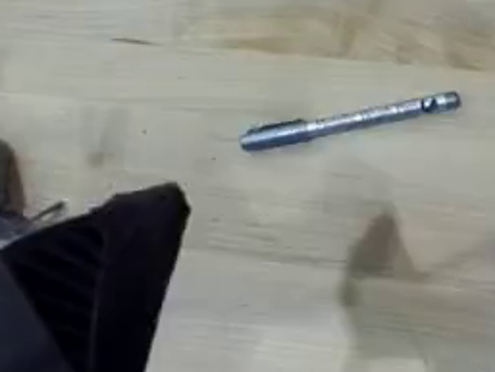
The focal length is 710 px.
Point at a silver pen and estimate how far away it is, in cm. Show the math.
Position in the image: (264, 137)
Endpoints: (242, 141), (460, 99)
Apparent size = √((460 − 242)² + (141 − 99)²) = 222 px
Actual size ≈ 14.0 cm
Distance = focal length × actual size ÷ apparent size = 710 × 14.0 ÷ 222 = 44.8 cm
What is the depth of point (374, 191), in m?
0.445
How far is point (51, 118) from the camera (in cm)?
48.5
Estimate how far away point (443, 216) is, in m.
0.436
